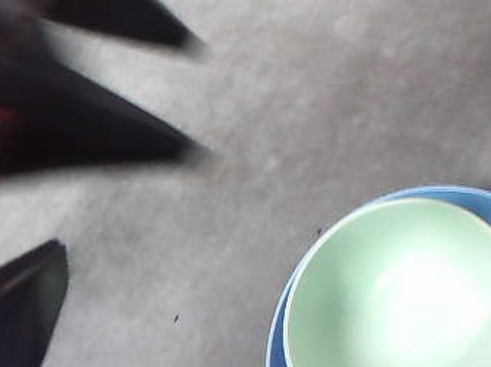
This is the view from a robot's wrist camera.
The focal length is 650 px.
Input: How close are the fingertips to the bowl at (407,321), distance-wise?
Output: 11.8 inches.
